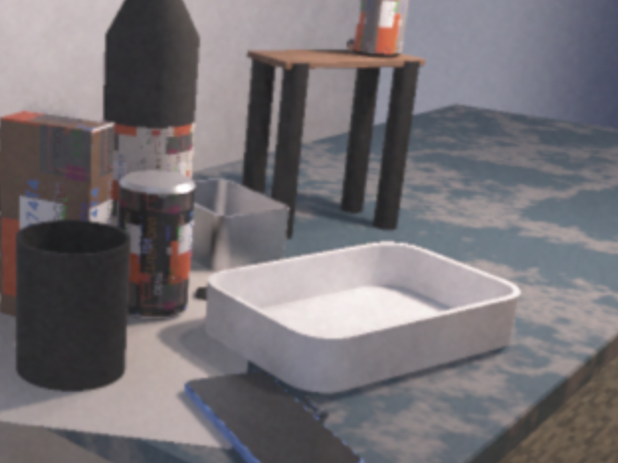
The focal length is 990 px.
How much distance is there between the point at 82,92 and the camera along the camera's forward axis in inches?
58.77

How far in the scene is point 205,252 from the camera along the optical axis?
1.013 meters

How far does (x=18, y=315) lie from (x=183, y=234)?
18.2cm

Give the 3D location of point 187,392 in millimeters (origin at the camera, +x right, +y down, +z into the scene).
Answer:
(-90, 120, 732)

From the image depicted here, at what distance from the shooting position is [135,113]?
89.3 cm

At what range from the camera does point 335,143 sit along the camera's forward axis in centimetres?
164.9

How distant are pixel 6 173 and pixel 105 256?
0.537ft

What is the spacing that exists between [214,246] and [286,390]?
0.286 meters

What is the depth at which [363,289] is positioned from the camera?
98.8 centimetres

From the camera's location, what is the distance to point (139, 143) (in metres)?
0.900

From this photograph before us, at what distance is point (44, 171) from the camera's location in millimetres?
792

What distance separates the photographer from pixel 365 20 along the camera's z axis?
1137 millimetres

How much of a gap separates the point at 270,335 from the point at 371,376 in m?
0.084

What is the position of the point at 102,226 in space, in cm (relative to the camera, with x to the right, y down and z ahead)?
(-16.1, -0.5, 76.4)

